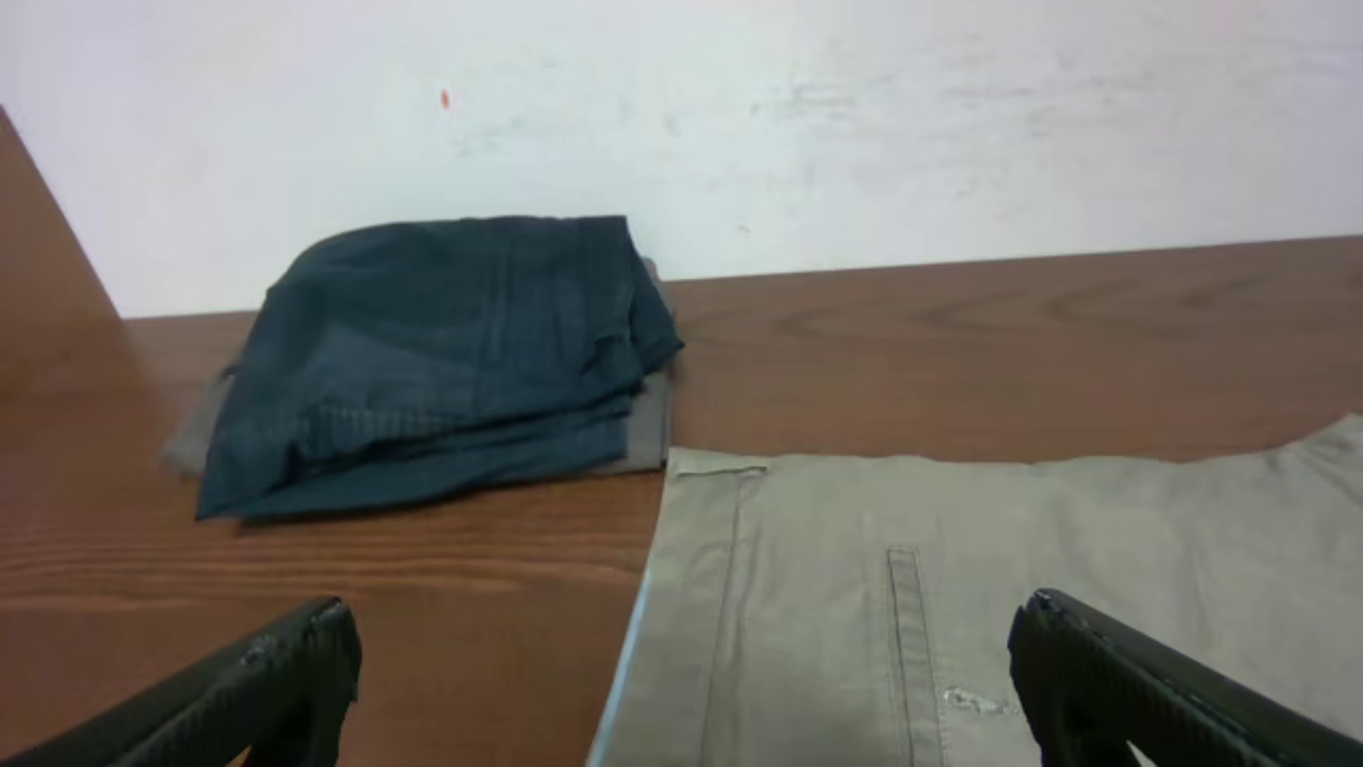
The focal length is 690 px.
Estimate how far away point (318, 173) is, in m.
0.555
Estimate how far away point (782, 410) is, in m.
0.432
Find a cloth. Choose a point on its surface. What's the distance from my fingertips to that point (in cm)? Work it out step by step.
Where the fingertips would meet: at (678, 629), depth ≈ 9.5 cm
Cloth: at (461, 339), depth ≈ 42.9 cm
Forward = object depth - fingertip depth = 42.9 - 9.5 = 33.4 cm
Right of the fingertips ≈ -13.8 cm
Down from the fingertips ≈ -6.2 cm
Straight-line distance = √(forward² + right² + down²) = √(33.4² + (-13.8)² + (-6.2)²) = 36.7 cm
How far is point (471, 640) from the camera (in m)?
0.302
